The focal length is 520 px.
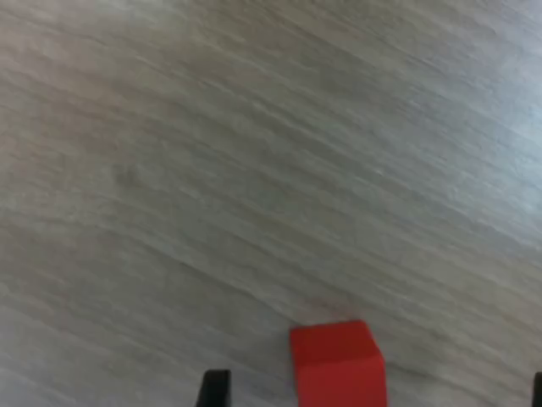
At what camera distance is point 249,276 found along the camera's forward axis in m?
0.170

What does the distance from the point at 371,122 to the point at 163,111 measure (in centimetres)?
6.4

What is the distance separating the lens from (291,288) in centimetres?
17.1

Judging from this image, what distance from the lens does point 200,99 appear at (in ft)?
0.521

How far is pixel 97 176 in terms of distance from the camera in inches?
6.37

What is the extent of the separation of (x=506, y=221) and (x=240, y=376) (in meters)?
0.102

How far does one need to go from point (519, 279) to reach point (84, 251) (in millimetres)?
143

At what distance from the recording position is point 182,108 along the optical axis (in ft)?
0.522

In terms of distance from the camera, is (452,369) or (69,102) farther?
(452,369)

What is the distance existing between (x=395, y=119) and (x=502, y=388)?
101 mm

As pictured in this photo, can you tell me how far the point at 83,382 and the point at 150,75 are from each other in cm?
10.3

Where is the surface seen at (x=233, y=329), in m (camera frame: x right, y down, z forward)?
(-0.012, 0.041, 0.173)

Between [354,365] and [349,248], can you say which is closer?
[354,365]

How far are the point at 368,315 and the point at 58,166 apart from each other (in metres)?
0.110

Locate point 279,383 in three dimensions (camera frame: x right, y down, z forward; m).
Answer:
(0.003, 0.061, 0.177)

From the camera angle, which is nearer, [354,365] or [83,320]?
[354,365]

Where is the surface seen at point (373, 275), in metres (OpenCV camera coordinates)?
(0.034, 0.023, 0.171)

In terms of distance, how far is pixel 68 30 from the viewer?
0.505 ft

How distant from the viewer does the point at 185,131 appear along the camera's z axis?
16.0 cm

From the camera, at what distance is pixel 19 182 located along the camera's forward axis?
0.161 m

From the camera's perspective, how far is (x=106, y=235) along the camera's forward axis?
165 millimetres
